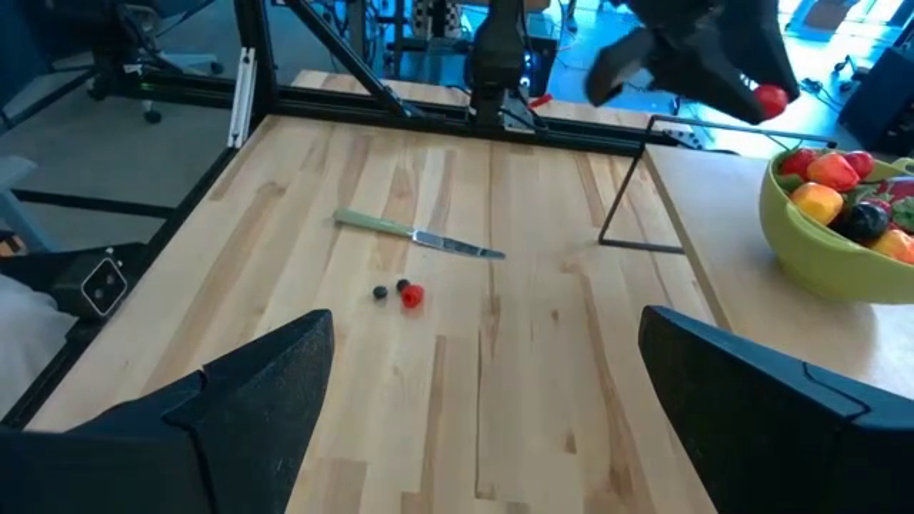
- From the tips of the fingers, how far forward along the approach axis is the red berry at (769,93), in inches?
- Approx. 9.1 in
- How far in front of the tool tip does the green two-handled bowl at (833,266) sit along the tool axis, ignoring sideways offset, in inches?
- Approx. 7.3 in
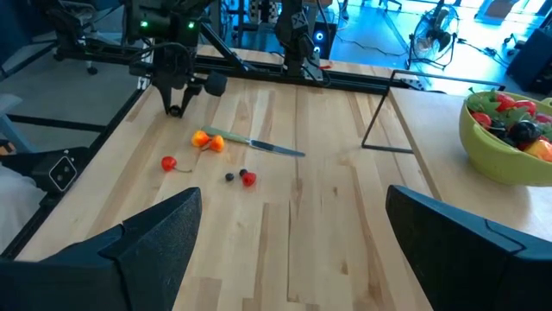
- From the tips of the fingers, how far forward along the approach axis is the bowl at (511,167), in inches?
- Approx. 7.1 in
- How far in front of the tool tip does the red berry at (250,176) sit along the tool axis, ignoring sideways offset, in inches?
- Approx. 13.9 in
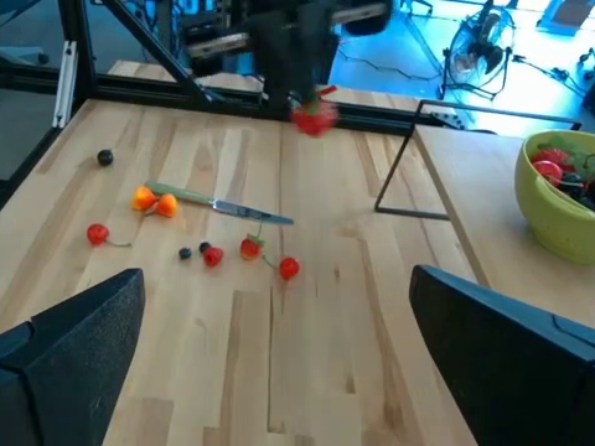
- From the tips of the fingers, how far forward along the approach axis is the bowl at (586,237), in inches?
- Approx. 7.1 in
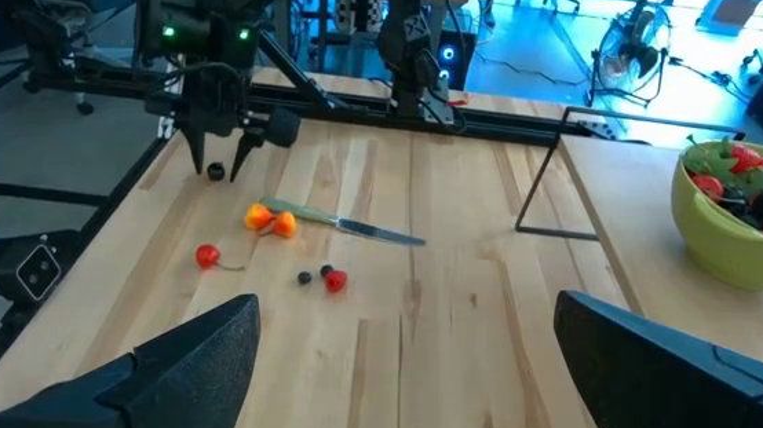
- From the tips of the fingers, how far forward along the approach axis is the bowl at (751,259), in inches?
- Approx. 7.1 in
